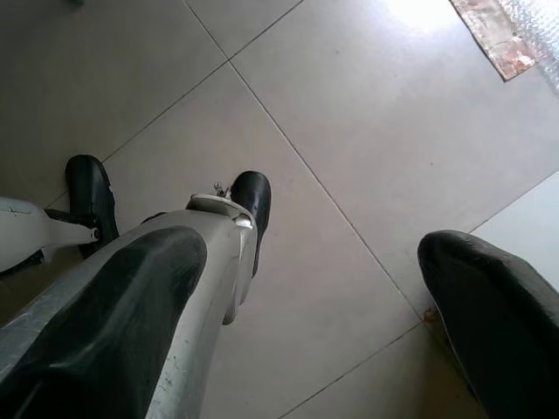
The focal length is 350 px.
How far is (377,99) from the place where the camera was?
0.609m

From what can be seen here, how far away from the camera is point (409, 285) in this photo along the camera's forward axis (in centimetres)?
65.2

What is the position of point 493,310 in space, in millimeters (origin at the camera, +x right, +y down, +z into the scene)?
(43, 21, 71)

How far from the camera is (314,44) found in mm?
599

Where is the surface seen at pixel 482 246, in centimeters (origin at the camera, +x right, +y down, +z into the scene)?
(4.7, 0.9, 8.2)

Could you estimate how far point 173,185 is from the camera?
0.631 metres

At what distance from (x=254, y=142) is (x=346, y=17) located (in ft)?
0.853

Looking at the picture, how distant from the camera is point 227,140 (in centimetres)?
62.0

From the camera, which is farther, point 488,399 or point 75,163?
point 75,163

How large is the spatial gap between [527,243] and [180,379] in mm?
693

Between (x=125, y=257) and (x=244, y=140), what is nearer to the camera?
(x=125, y=257)

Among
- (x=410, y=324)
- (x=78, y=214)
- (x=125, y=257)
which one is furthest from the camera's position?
(x=410, y=324)

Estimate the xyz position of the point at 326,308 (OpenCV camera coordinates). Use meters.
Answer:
(0.085, 0.190, 0.657)

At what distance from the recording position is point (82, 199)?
0.592 m

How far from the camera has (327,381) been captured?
679 millimetres

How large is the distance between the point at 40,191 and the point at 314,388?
629 mm

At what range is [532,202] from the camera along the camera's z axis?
61.5 centimetres

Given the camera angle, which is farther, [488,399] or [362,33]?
[362,33]

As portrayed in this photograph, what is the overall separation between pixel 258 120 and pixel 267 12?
18.0 cm

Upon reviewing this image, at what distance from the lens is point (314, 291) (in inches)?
25.69

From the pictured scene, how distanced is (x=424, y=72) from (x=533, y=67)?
0.597ft

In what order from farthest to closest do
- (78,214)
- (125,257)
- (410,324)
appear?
(410,324) → (78,214) → (125,257)

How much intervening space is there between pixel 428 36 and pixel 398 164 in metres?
0.220
